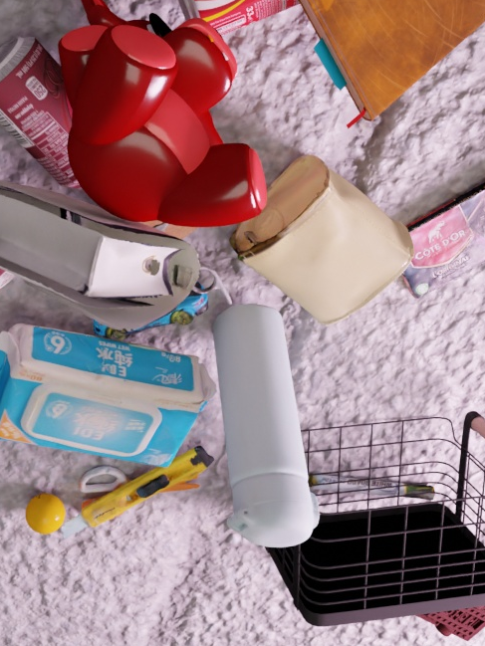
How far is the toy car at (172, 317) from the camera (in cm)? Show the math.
Edge pixels: (93, 331), (213, 287)
True size across the view ≈ 11.2 cm
Apparent size = sqrt((213 - 93)^2 + (331 - 287)^2) = 128 px
Focal length ≈ 910 px
Depth = focal length * true size / apparent size = 910 * 11.2 / 128 = 79.6 cm
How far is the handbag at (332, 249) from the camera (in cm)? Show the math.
Edge pixels: (271, 183), (395, 281)
True size across the view ≈ 13.5 cm
Apparent size = sqrt((395 - 271)^2 + (281 - 183)^2) = 158 px
Depth = focal length * true size / apparent size = 910 * 13.5 / 158 = 77.8 cm
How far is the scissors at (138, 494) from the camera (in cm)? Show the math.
Edge pixels: (80, 515), (206, 468)
True size across the view ≈ 13.8 cm
Apparent size = sqrt((206 - 80)^2 + (515 - 468)^2) = 134 px
Depth = focal length * true size / apparent size = 910 * 13.8 / 134 = 93.7 cm
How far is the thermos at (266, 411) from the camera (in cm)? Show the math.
Edge pixels: (255, 303), (273, 547)
True size across the view ≈ 21.2 cm
Apparent size = sqrt((273 - 255)^2 + (547 - 303)^2) = 245 px
Depth = focal length * true size / apparent size = 910 * 21.2 / 245 = 78.7 cm
